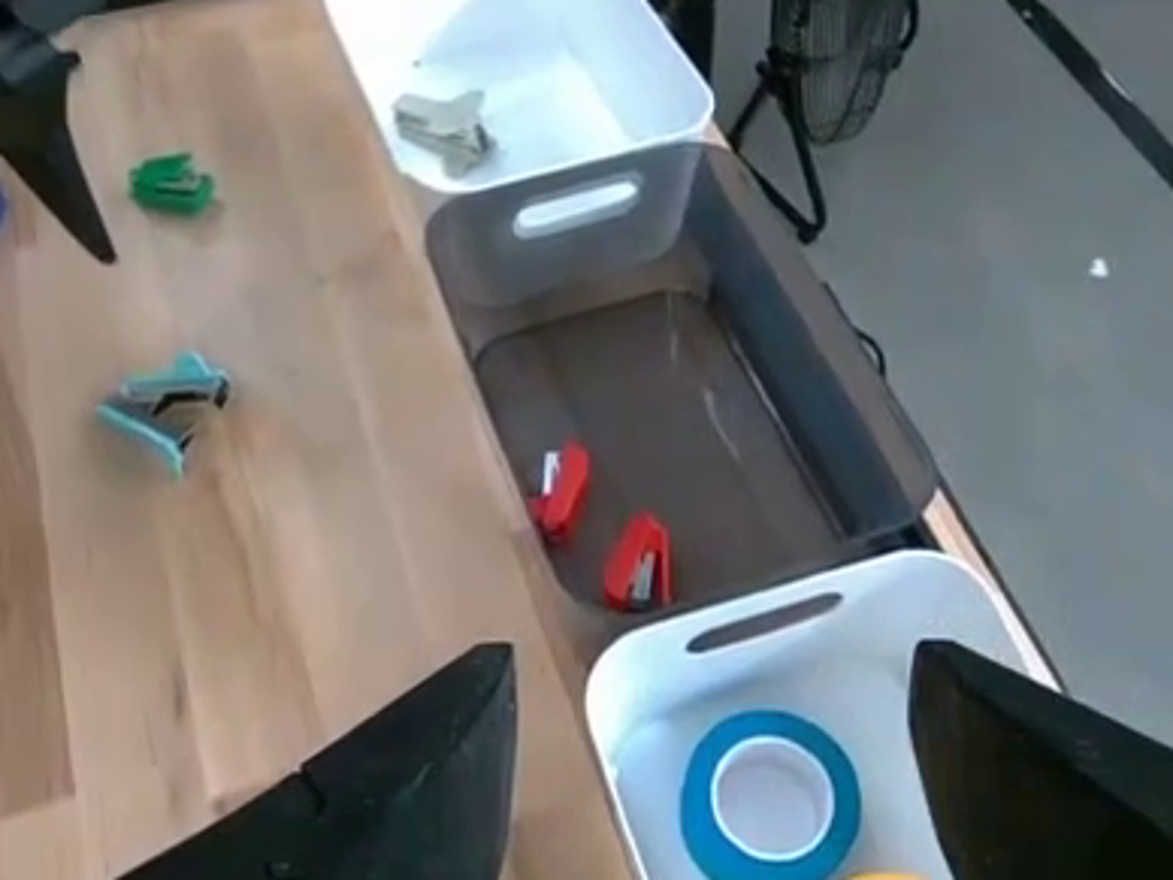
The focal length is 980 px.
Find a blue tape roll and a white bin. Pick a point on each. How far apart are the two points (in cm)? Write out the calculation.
Blue tape roll: at (769, 808), depth: about 34.1 cm
White bin: at (545, 37), depth: about 55.0 cm
Gap across the image: about 38.6 cm
Depth gap = 55.0 - 34.1 = 20.9 cm
Total distance = sqrt(gap across the image^2 + depth gap^2) = sqrt(38.6^2 + 20.9^2) = 43.9 cm
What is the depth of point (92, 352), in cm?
44.3
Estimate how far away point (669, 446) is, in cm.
43.3
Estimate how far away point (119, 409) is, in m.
0.419
